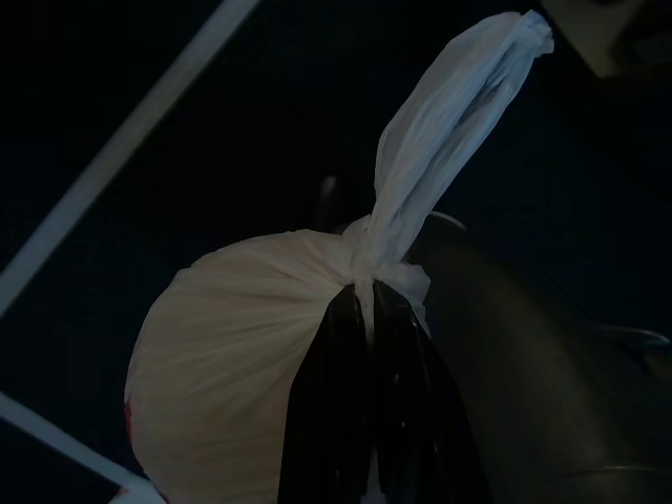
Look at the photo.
The distance from the camera to the white plastic bag at (242, 357) comes out to 0.114 m.
From the look of it, the spot at pixel (416, 111) is 0.106 m from the camera.
Out of the spot at pixel (320, 274) and the spot at pixel (129, 128), closest to the camera is the spot at pixel (320, 274).
The spot at pixel (320, 274) lies at a distance from the white plastic bag at (242, 357) of about 0.030 m.
Measured from the camera, the closer of the spot at pixel (353, 310) and the spot at pixel (190, 335) is the spot at pixel (353, 310).
In camera coordinates, the spot at pixel (361, 287) has a depth of 0.111 m.
